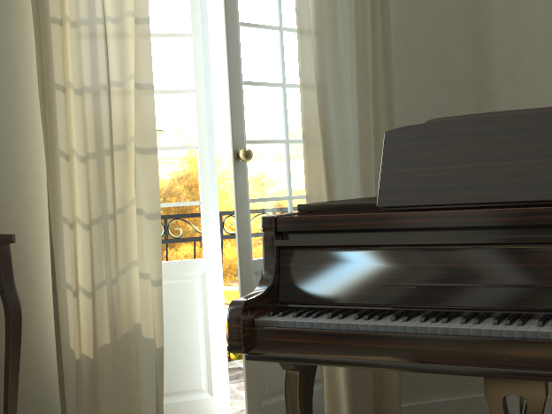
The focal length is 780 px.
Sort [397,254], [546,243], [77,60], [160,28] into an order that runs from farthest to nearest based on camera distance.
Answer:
[160,28] → [77,60] → [397,254] → [546,243]

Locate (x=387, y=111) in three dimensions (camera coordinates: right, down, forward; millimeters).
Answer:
(529, -455, 3780)

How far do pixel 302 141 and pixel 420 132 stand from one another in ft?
5.40

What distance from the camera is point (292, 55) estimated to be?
4080 mm

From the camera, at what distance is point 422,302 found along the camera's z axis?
7.68 feet

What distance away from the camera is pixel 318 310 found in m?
2.47

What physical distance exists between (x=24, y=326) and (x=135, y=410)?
25.0 inches

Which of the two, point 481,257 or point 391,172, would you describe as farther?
point 391,172

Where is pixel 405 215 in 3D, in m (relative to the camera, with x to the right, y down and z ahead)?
(0.39, 0.02, 2.37)

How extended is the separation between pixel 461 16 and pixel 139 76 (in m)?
1.76

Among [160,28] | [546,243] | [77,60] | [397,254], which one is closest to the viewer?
[546,243]

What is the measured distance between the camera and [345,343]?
2.25m

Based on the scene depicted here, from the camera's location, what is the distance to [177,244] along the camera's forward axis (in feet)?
13.2

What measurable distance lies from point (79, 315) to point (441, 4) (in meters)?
2.41

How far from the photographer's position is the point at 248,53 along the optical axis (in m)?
3.88

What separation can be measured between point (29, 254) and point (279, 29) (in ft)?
5.50

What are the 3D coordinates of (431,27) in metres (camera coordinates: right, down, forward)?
(0.80, -0.93, 4.09)

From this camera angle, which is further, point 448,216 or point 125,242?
point 125,242

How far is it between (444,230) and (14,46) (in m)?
2.16

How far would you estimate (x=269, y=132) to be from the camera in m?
3.96

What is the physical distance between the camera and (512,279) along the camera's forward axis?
87.9 inches

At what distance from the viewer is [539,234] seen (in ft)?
7.34

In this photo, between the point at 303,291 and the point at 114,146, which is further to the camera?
the point at 114,146
